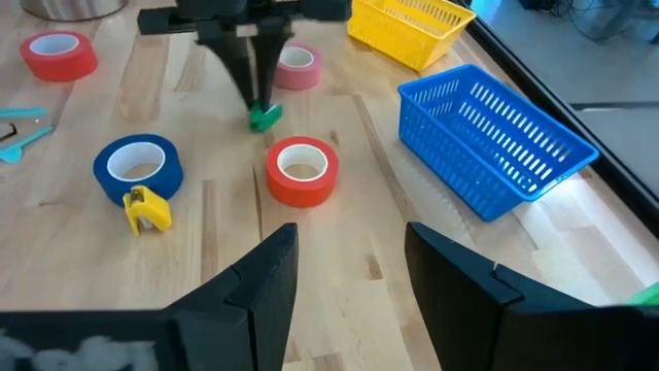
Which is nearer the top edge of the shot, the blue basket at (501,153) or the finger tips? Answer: the blue basket at (501,153)
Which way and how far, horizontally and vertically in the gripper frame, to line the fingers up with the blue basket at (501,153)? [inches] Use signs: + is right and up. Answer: (6.9, -1.5)
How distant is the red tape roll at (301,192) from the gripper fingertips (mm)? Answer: 161
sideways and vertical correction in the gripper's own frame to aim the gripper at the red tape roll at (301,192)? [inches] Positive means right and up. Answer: (-1.2, -1.7)
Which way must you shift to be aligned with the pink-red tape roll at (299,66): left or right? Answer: left
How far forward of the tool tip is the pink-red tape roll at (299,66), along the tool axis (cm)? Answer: 30.0
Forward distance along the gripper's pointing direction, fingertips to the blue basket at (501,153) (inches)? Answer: 9.7
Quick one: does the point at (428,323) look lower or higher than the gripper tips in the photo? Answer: lower
